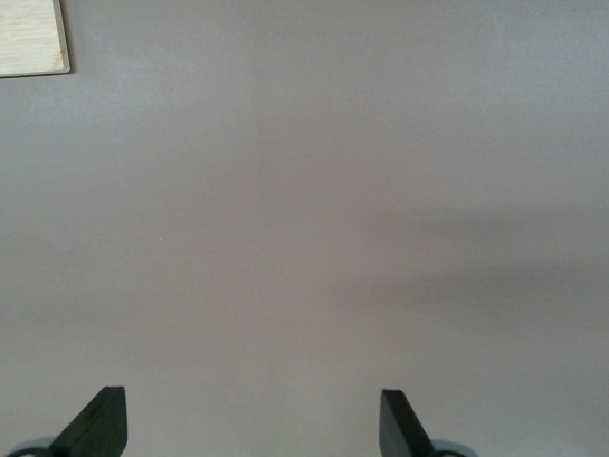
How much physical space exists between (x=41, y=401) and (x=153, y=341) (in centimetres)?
21.1

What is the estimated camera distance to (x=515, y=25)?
1.736ft

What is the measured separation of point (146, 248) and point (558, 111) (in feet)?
1.84

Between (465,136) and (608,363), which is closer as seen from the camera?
(465,136)

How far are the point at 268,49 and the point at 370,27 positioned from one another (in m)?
0.12

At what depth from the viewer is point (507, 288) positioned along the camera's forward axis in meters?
0.61

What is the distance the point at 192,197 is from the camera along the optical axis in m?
0.57

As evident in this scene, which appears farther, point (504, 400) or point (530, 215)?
point (504, 400)

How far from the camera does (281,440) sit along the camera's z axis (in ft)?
2.15

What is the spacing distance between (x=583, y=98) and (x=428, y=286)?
0.30 metres

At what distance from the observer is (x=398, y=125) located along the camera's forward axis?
1.815 ft

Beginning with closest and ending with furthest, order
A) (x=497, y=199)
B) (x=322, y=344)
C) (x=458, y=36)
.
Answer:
(x=458, y=36), (x=497, y=199), (x=322, y=344)

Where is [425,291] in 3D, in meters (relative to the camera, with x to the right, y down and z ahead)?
(0.167, 0.087, 0.604)

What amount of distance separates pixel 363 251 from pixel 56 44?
465mm

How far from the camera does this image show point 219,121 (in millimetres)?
547

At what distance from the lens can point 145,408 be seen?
2.098 feet

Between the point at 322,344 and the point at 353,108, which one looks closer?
the point at 353,108

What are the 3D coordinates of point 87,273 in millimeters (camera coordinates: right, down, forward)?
(-303, 63, 589)

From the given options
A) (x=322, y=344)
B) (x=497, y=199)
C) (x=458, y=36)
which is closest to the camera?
(x=458, y=36)

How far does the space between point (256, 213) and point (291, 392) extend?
27.5 cm

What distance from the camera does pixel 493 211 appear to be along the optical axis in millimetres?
581

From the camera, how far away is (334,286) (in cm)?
60.0

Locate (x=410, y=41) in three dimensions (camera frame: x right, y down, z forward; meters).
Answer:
(0.127, -0.225, 0.531)
